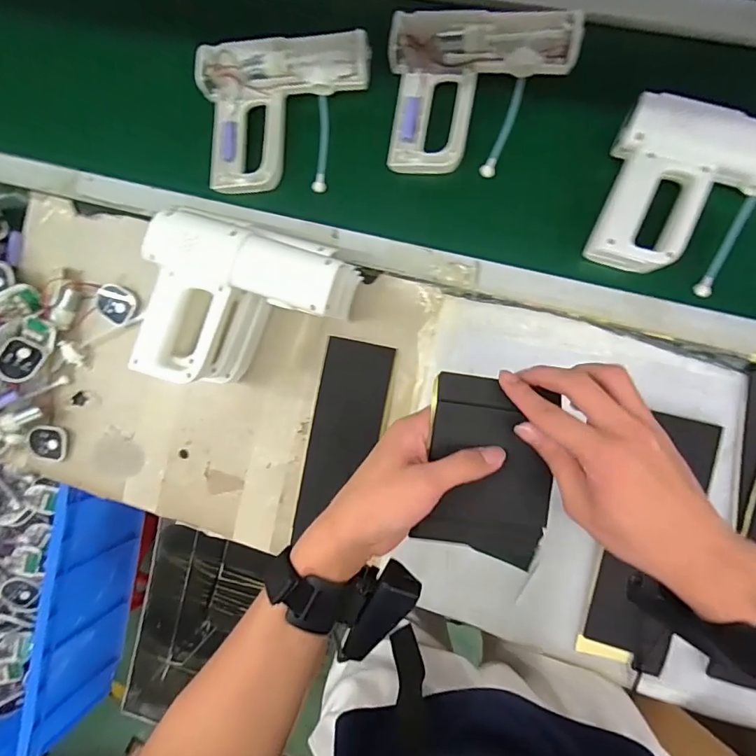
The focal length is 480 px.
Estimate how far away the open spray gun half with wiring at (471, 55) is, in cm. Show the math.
Opposite edges: (387, 50), (580, 50)
Real size ≈ 23.4 cm
Size in pixels = 580 − 387 = 193 px
Distance = focal length × real size ÷ size in pixels = 480 × 23.4 ÷ 193 = 58.2 cm
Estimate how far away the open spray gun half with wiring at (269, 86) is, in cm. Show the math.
Opposite edges: (194, 77), (369, 77)
Real size ≈ 22.6 cm
Size in pixels = 369 − 194 = 175 px
Distance = focal length × real size ÷ size in pixels = 480 × 22.6 ÷ 175 = 62.0 cm
